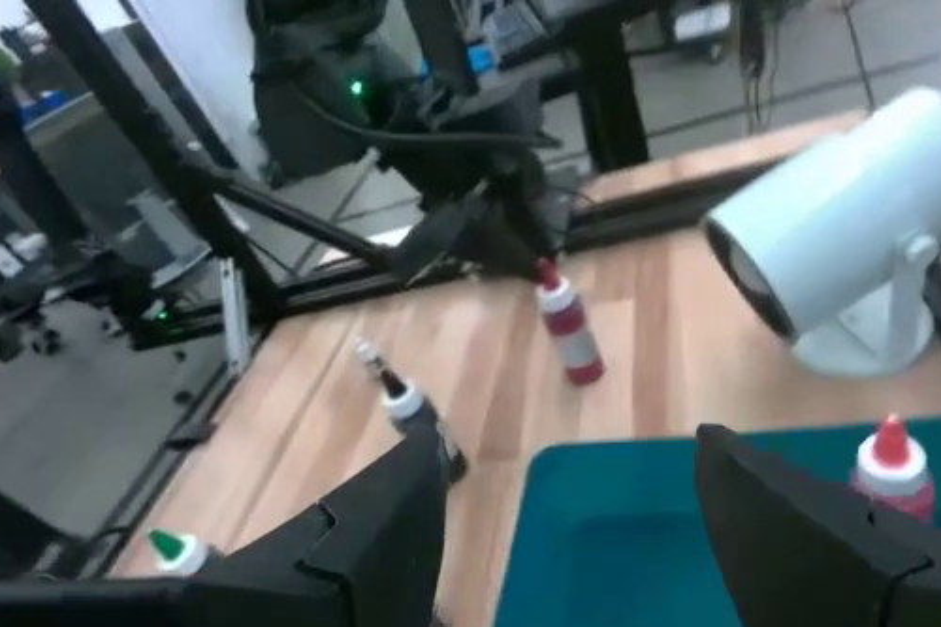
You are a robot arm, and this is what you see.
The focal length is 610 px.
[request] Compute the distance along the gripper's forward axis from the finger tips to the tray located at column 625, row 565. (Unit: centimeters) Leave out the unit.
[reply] 22
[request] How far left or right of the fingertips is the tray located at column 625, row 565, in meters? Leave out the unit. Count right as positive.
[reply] +0.06
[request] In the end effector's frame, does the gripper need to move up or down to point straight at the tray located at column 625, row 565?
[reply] down
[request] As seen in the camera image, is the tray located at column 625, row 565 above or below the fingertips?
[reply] below
